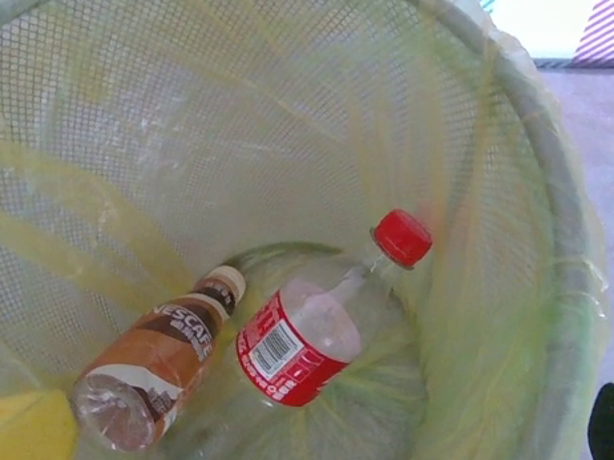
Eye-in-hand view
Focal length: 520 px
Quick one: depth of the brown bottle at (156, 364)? ~0.302 m
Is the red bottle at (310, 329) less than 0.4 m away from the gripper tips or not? Yes
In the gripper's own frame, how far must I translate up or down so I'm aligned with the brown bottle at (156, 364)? 0.138 m down
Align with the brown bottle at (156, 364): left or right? Left
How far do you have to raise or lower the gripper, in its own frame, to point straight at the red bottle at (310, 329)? 0.110 m down
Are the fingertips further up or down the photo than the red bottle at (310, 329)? Down
